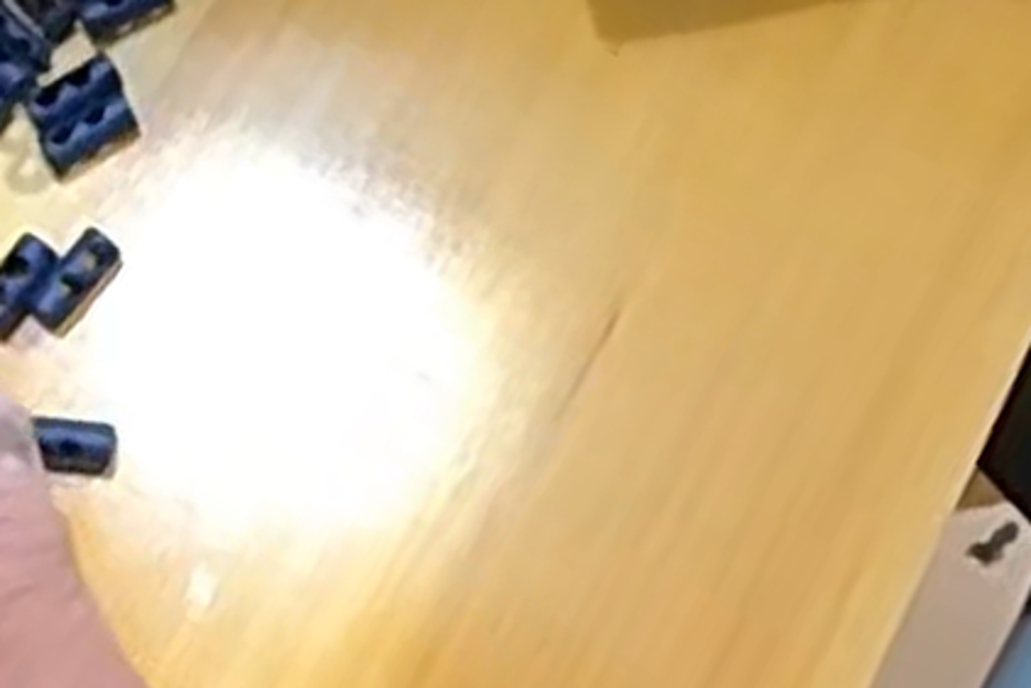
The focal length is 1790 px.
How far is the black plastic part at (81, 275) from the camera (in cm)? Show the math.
Edges: (110, 239), (35, 324)
True span ≈ 2.1 cm
Apparent span = √((110 − 35)² + (324 − 239)²) = 113 px
Depth = focal length × true span ÷ apparent span = 1790 × 2.1 ÷ 113 = 33.3 cm
